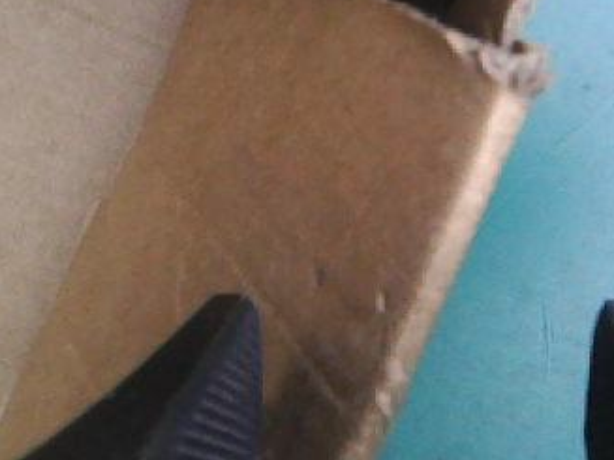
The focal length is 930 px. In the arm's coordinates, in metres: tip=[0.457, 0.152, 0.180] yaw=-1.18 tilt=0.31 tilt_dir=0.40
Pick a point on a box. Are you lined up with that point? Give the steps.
Box: pixel (168, 42)
Where the gripper would land: (425, 363)
Offset right in the image ≈ -0.057 m
Offset up in the image ≈ 0.044 m
Image right, in the arm's axes = (cos(yaw), sin(yaw)) = (cos(-1.18), sin(-1.18)) = (0.381, -0.925)
Image up, in the arm's axes = (-sin(yaw), cos(yaw)) = (0.925, 0.381)
Move = offset right × image right + offset up × image up = -0.057 × (0.381, -0.925) + 0.044 × (0.925, 0.381) = (0.019, 0.069) m
New position = tip + move = (0.457, 0.152) + (0.019, 0.069) = (0.476, 0.221) m
Length of the move = √(0.019² + 0.069²) = 0.072 m
Lined up (within 0.02 m)? 0.072 ≥ 0.02, so no
